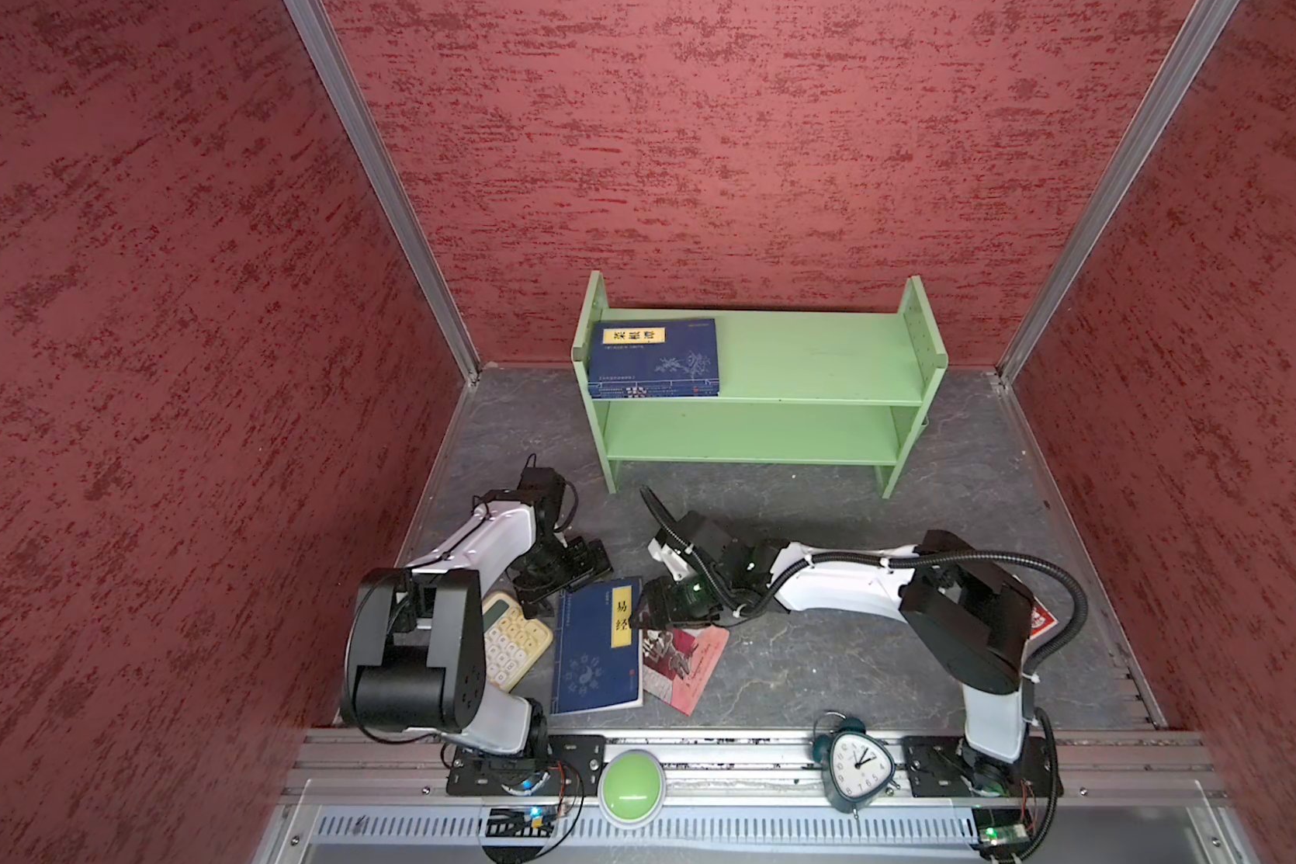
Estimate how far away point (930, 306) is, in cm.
82.1
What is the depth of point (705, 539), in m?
0.692
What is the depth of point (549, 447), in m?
1.099
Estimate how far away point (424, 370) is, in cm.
109.3
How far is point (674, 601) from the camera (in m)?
0.760
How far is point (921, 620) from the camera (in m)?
0.483
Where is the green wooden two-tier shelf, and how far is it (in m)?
(854, 385), 0.813 m
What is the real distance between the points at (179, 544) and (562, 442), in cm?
59.0
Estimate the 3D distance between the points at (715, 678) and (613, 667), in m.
0.151
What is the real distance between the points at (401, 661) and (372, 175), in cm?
80.4
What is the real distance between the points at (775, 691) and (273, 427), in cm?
76.1
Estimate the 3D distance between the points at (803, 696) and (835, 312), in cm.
70.6
